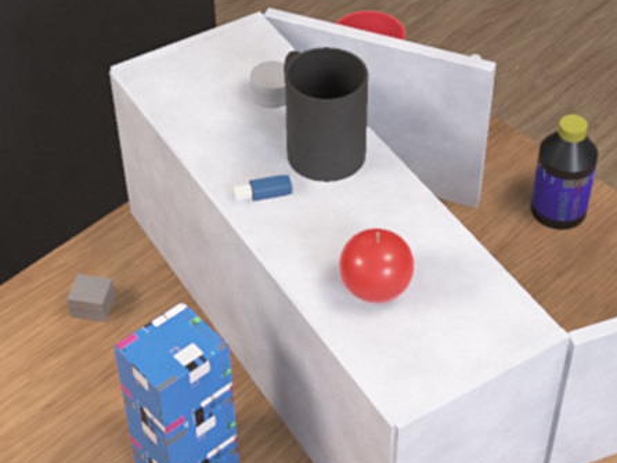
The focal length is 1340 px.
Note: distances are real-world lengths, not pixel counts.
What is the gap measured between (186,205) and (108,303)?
0.539 feet

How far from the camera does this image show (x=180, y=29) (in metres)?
1.96

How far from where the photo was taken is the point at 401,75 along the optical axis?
4.670 ft

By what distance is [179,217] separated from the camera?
1.36m

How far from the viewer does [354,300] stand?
3.814 ft

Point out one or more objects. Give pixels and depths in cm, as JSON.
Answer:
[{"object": "plug", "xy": [264, 188], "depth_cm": 123.8}, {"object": "box", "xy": [179, 404], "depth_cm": 115.6}, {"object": "block", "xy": [91, 297], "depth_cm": 140.3}, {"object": "cylinder", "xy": [269, 84], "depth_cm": 131.9}]

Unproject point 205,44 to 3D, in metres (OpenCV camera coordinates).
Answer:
(-0.108, -0.196, 1.403)

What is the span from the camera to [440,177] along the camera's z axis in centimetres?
150.9

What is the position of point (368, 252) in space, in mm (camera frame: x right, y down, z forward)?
(51, 17, 1122)

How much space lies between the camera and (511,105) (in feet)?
9.26

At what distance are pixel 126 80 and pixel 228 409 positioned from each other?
1.195 feet

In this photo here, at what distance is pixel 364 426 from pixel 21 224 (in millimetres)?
939

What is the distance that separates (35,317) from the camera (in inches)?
56.08

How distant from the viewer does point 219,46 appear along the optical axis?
4.597 ft

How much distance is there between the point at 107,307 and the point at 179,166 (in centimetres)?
20.6
